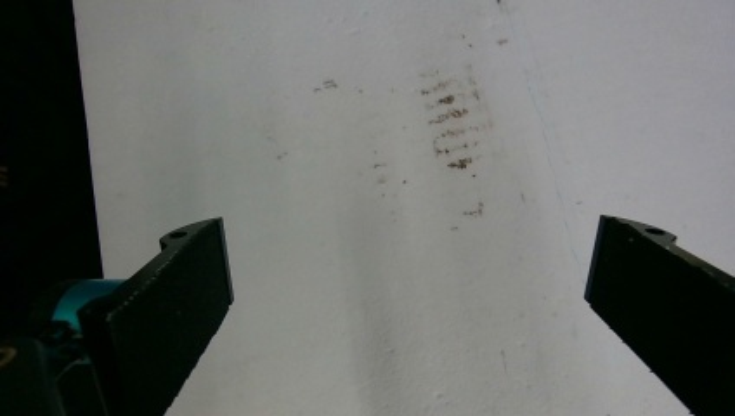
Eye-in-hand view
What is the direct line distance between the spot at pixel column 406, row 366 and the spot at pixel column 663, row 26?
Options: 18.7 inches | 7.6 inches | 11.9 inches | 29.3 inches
11.9 inches

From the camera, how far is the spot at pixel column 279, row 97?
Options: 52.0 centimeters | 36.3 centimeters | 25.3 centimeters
25.3 centimeters

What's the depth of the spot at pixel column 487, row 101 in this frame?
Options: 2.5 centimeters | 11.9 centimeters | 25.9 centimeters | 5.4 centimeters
25.9 centimeters

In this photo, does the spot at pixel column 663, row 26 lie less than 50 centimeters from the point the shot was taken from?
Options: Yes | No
Yes

